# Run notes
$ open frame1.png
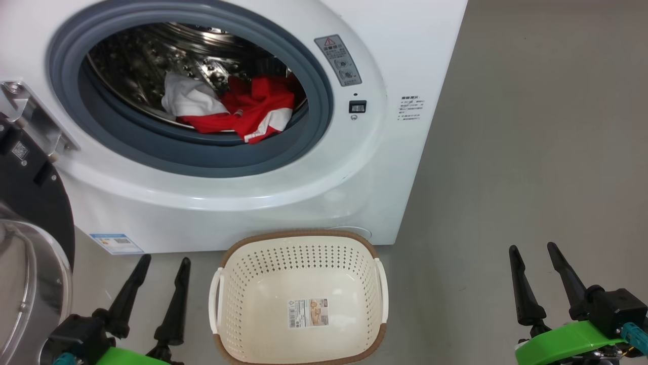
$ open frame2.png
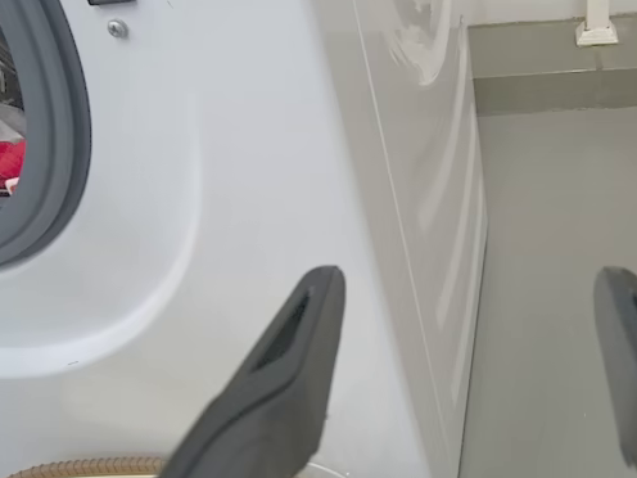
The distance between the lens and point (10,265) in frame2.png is 42.5 cm.
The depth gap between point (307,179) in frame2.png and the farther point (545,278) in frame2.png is 39.9 cm.
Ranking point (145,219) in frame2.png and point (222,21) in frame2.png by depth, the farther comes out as point (145,219) in frame2.png.
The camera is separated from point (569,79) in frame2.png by 92.9 cm.
